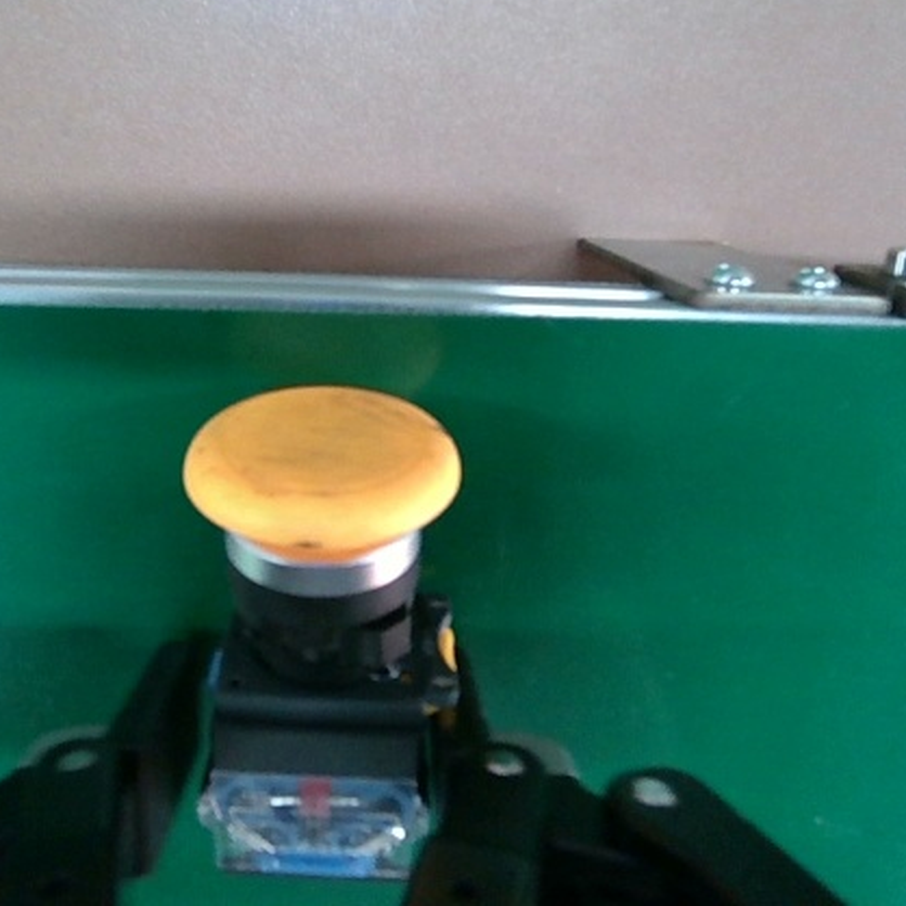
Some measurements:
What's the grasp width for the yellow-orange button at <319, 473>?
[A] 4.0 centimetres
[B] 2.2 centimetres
[A]
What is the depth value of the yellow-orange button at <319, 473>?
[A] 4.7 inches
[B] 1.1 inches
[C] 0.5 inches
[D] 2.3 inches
[A]
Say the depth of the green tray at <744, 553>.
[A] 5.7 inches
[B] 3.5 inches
[A]
